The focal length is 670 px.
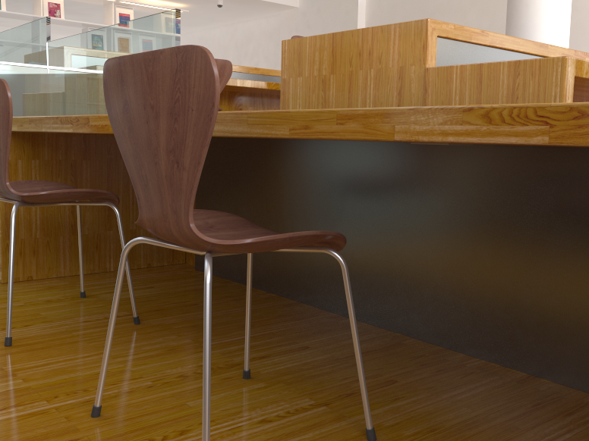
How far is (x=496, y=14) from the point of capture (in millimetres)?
6764

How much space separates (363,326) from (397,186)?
0.44m

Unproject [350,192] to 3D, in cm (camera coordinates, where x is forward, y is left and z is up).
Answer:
(209, -17, 9)

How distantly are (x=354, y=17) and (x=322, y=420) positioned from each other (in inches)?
294

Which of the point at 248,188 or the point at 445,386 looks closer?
the point at 445,386

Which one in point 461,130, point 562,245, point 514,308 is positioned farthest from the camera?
point 514,308

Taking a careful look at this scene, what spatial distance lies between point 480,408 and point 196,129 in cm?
86

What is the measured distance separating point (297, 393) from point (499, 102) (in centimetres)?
102

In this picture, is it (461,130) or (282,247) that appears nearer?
(461,130)

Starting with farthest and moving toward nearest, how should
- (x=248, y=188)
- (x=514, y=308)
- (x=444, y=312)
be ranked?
(x=248, y=188)
(x=444, y=312)
(x=514, y=308)

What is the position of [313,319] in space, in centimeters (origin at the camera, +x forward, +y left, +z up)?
(210, -6, -31)

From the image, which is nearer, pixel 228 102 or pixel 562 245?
pixel 562 245

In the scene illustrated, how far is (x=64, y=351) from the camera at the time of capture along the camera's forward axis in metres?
1.75

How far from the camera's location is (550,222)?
1565mm

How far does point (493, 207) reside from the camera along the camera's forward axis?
5.53ft

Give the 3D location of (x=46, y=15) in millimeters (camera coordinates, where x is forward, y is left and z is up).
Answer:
(8209, 2997, 2487)

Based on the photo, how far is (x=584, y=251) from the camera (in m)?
1.50

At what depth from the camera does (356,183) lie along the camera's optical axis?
6.78 ft

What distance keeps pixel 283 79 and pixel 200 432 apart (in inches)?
67.6

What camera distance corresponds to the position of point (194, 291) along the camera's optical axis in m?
2.45

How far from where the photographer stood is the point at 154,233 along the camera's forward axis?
1.22 m

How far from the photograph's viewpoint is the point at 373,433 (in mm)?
1255

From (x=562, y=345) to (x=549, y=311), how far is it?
0.08 metres
